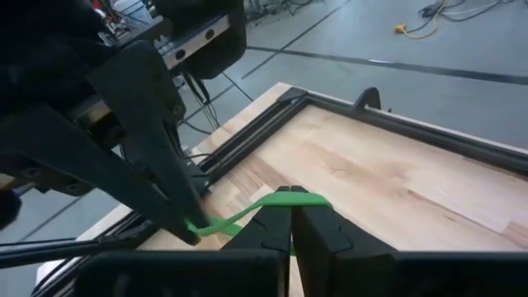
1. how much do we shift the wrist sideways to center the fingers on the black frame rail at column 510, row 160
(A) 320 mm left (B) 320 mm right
B
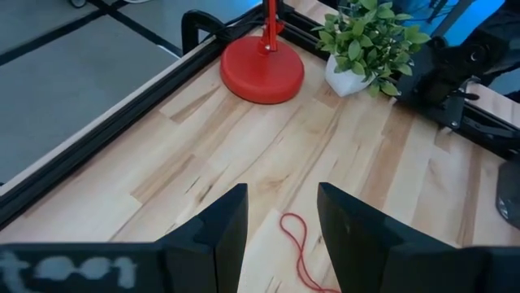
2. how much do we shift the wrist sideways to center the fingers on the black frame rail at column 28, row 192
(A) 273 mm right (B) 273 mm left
B
